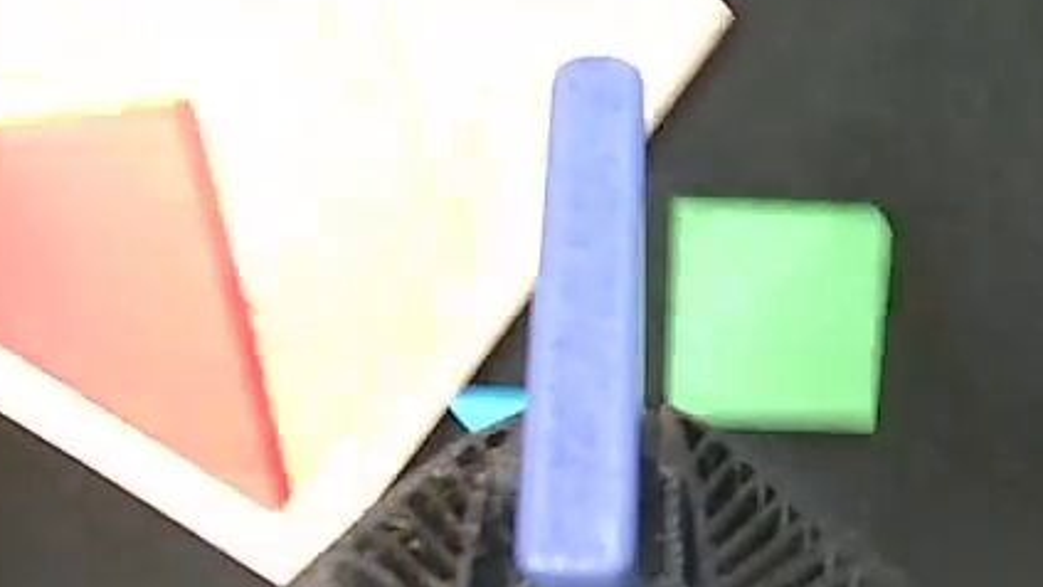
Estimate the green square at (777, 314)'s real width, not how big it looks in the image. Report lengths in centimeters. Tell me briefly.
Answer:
The real width of the green square at (777, 314) is roughly 3.9 centimetres.
